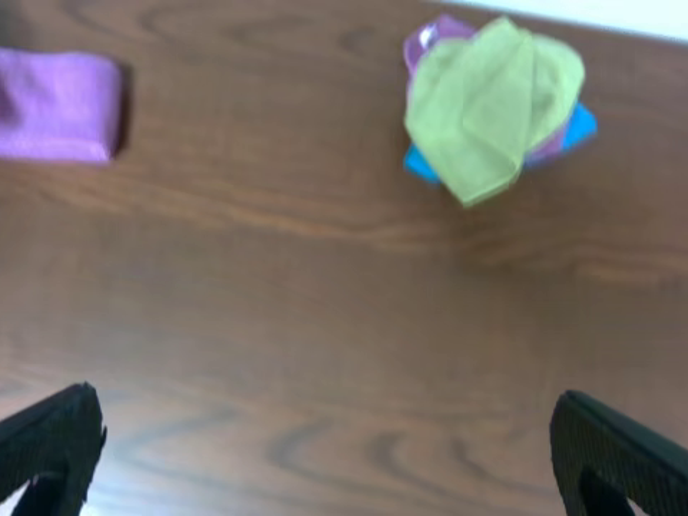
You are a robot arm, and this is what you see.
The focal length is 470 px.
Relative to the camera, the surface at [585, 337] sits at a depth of 19.5 inches.
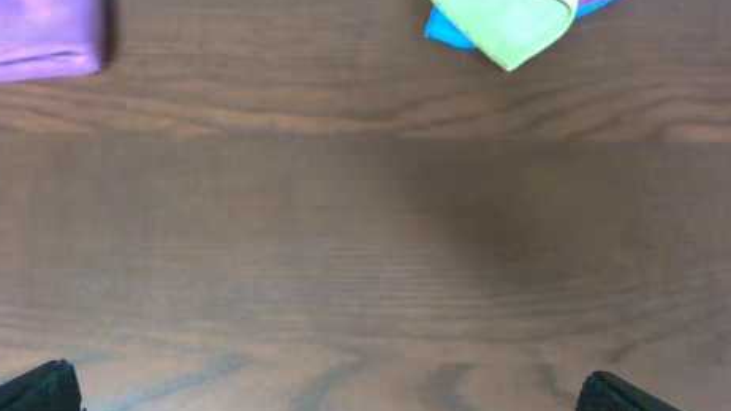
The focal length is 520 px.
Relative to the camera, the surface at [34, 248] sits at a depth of 14.5 inches.
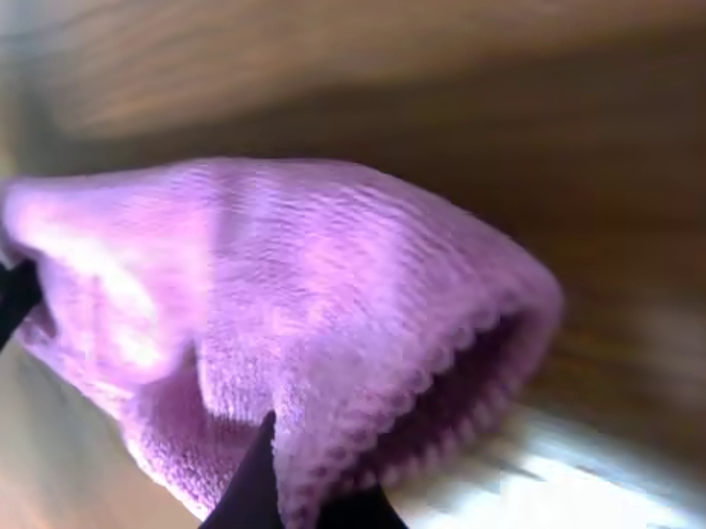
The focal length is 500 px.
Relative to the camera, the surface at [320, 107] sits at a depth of 4.2 inches.
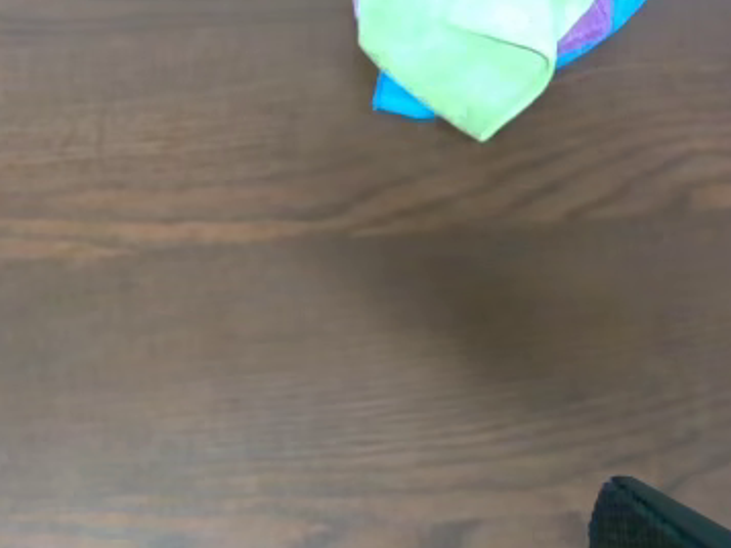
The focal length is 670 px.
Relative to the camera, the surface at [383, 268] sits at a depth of 16.9 inches.
